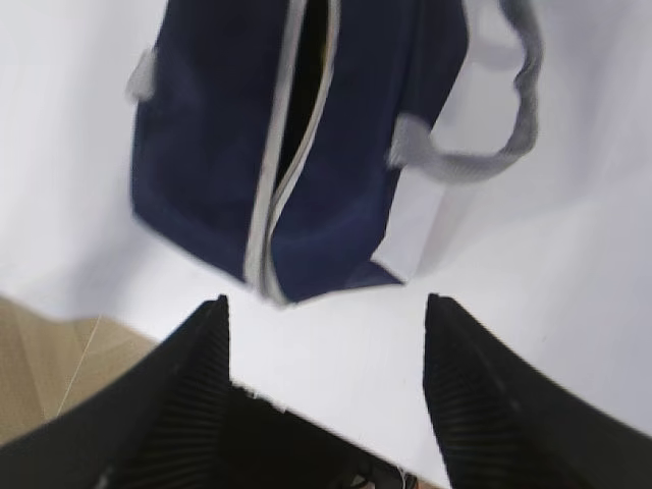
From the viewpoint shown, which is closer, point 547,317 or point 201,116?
point 201,116

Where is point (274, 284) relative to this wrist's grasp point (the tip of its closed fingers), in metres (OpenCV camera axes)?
(-0.022, 0.000, 0.093)

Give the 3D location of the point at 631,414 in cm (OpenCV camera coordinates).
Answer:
(21.0, 13.1, 35.0)

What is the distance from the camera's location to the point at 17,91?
1.527 feet

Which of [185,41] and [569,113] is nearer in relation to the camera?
[185,41]

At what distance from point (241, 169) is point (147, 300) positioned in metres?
0.27

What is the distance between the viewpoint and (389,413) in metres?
0.38

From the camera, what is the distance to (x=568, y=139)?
0.37 m

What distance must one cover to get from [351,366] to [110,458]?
13.56 inches

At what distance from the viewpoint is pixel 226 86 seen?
19.5 centimetres

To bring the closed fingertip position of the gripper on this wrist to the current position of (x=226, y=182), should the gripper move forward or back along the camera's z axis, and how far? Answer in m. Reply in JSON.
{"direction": "forward", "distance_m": 0.080}

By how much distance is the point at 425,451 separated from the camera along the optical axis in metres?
0.38

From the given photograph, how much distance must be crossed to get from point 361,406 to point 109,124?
12.67 inches

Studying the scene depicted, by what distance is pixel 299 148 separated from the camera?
19.8 cm

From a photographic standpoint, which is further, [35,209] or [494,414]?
[35,209]

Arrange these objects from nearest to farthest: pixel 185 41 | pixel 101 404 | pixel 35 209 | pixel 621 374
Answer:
1. pixel 101 404
2. pixel 185 41
3. pixel 621 374
4. pixel 35 209

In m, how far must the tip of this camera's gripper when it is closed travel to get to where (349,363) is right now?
0.28

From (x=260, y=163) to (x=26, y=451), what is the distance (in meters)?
0.15

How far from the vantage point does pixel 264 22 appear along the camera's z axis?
197 millimetres

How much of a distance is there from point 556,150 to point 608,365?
0.16m

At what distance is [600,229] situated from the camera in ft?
1.19

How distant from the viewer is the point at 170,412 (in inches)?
3.16

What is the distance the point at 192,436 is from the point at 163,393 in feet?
0.06

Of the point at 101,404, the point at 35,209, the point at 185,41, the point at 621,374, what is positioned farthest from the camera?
the point at 35,209

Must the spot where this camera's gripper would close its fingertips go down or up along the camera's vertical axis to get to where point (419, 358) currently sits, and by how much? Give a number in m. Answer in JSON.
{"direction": "down", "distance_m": 0.075}

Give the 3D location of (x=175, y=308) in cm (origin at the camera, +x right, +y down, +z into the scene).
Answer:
(-12.9, 7.0, 42.5)

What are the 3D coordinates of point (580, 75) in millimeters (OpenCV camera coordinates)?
(186, -111, 372)
